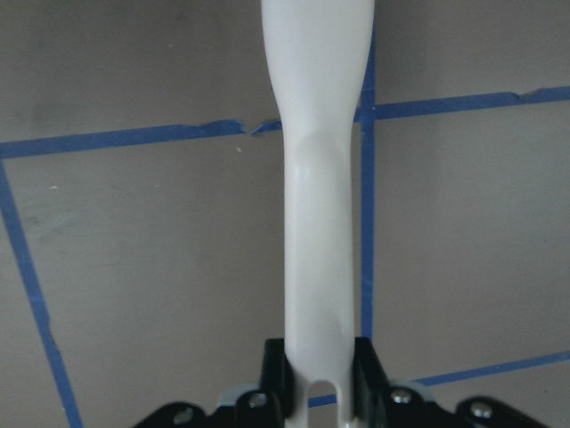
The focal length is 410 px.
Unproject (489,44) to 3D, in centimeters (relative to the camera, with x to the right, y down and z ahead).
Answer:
(13.1, -11.0, 27.0)

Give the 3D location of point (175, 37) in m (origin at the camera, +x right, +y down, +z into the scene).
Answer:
(-0.068, -0.103, 0.243)

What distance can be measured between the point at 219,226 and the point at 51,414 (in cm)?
20.5

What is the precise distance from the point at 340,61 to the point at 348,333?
0.097m

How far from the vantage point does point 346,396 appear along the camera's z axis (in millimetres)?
146

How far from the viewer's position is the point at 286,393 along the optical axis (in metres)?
0.142

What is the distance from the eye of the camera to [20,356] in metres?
0.299

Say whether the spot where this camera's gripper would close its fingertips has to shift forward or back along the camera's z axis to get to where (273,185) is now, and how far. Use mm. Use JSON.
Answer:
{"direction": "forward", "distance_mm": 123}

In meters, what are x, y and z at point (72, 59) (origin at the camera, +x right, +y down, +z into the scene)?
(-0.127, -0.089, 0.240)

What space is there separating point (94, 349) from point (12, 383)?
6.8 cm

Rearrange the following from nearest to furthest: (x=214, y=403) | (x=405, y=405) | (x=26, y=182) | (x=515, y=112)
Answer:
(x=405, y=405) < (x=26, y=182) < (x=515, y=112) < (x=214, y=403)

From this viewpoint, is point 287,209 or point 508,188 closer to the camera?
point 287,209

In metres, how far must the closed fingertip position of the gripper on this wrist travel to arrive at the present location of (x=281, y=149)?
0.155

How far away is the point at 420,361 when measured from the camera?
355 mm

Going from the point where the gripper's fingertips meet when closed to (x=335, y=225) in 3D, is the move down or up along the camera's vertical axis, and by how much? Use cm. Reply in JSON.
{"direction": "up", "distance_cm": 5.5}

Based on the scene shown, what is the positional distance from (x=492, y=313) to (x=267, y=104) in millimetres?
256

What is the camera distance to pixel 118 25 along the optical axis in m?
0.237

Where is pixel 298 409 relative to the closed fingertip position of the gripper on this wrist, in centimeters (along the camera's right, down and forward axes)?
(-0.8, 0.8, -1.9)

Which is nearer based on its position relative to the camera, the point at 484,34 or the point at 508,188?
the point at 484,34

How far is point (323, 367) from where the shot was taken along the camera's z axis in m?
0.144

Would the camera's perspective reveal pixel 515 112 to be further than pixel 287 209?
Yes

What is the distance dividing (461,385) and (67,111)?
0.384 metres

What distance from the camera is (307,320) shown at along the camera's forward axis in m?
0.145

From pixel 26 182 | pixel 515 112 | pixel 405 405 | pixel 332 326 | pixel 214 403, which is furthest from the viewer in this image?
pixel 214 403

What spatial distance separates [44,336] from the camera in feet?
0.974

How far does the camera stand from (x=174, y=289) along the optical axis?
29.9cm

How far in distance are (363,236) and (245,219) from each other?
8.9 cm
